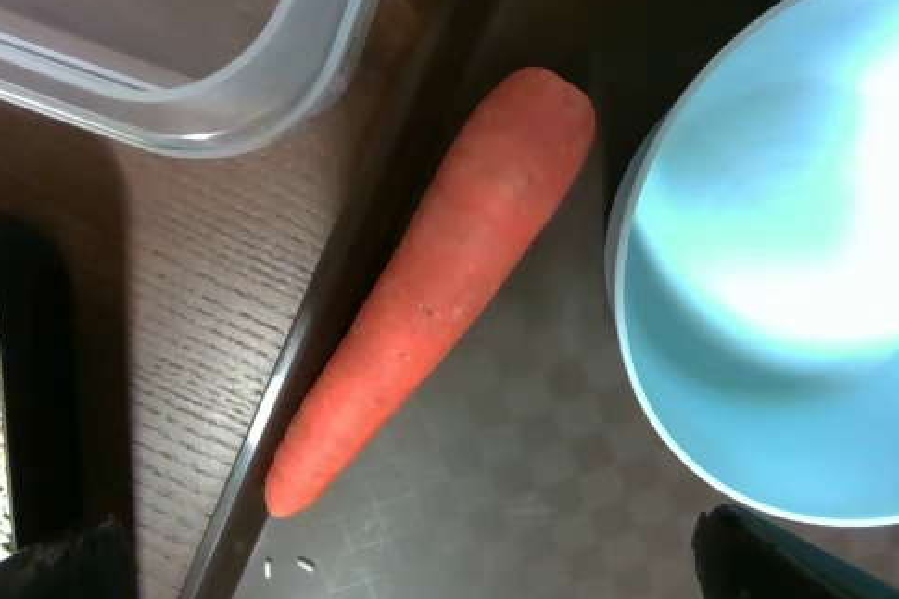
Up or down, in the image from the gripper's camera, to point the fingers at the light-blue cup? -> up
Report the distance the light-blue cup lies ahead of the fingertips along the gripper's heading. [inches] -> 3.6
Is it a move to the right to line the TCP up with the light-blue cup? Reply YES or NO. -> YES
